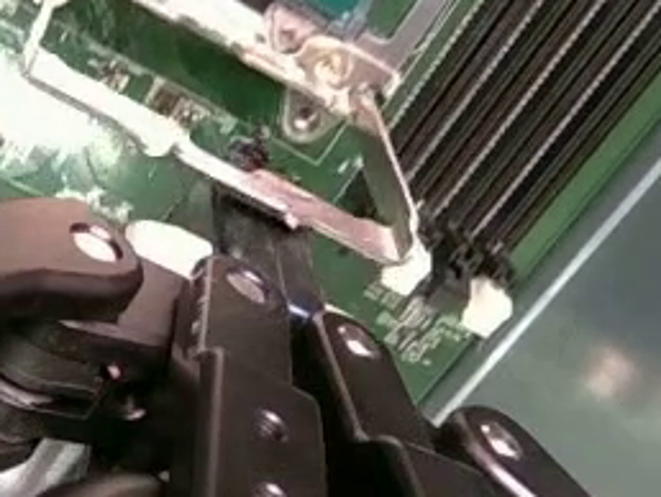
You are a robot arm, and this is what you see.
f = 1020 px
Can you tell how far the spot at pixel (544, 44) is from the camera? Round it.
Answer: Around 8 inches
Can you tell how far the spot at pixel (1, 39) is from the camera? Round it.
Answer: Around 7 inches
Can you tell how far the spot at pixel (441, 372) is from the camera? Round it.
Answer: Around 9 inches
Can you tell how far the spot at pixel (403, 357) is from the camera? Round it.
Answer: Around 9 inches
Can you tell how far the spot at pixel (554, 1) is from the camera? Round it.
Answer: Around 8 inches
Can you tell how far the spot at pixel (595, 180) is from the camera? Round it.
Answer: Around 9 inches
